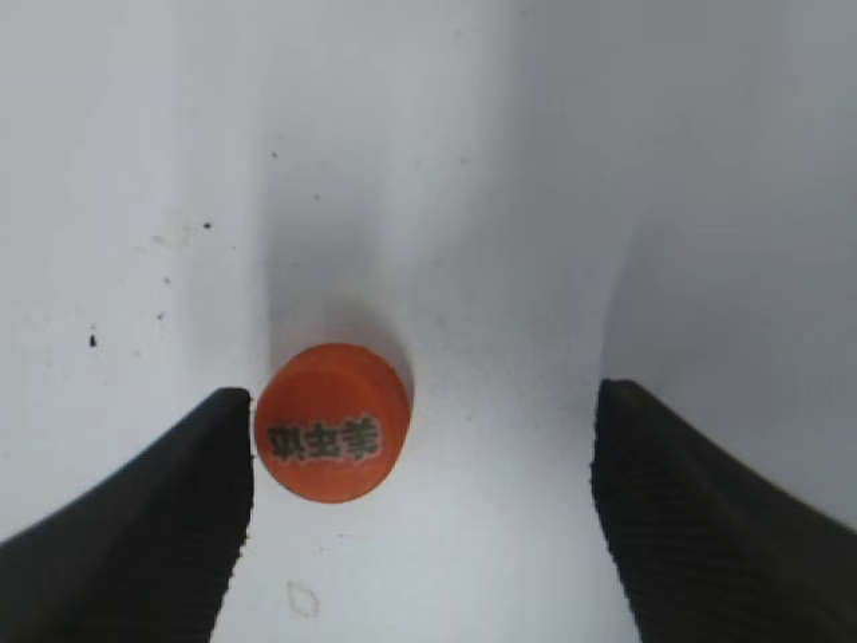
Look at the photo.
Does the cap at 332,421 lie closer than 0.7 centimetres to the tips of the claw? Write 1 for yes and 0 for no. 0
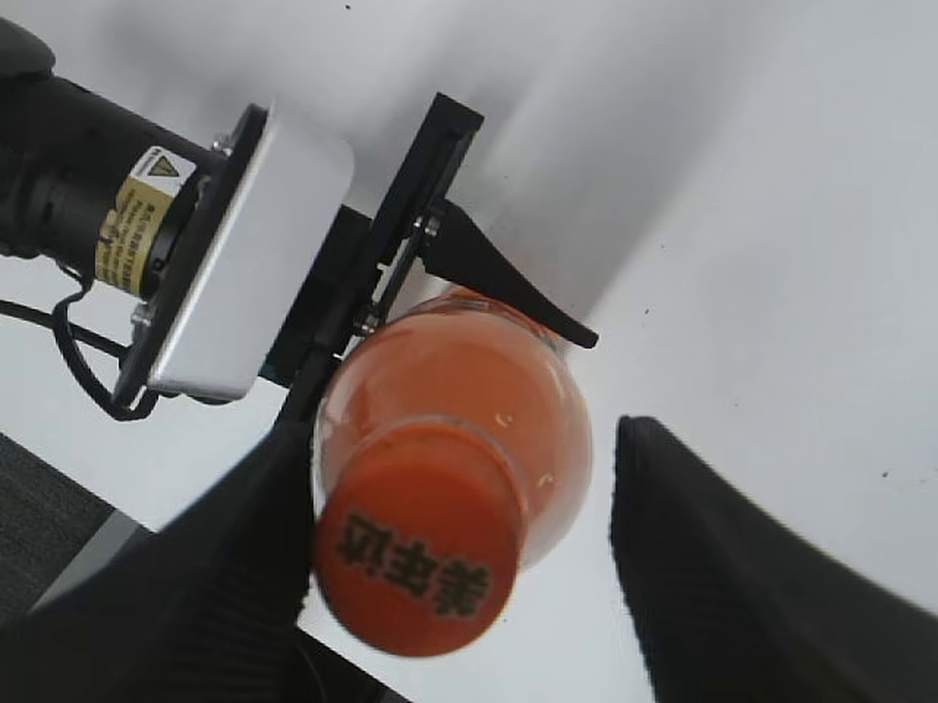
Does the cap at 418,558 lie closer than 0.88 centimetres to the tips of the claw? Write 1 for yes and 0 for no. 0
